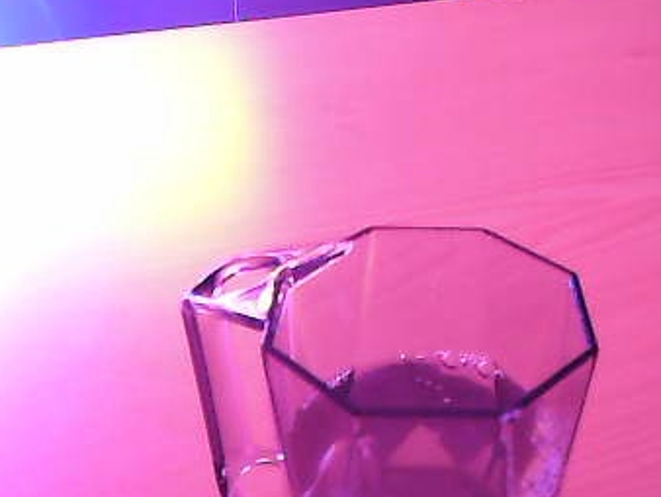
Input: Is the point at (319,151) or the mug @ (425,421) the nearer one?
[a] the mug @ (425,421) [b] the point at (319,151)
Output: [a] the mug @ (425,421)
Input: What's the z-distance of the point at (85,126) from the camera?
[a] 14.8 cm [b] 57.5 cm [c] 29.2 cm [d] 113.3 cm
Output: [b] 57.5 cm
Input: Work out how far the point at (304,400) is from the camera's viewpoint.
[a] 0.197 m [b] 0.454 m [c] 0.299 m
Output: [a] 0.197 m
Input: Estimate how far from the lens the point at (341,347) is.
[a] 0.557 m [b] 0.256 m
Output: [b] 0.256 m
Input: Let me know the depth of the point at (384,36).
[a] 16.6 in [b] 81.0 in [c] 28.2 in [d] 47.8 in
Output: [c] 28.2 in
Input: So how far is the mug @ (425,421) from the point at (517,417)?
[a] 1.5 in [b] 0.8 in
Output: [b] 0.8 in
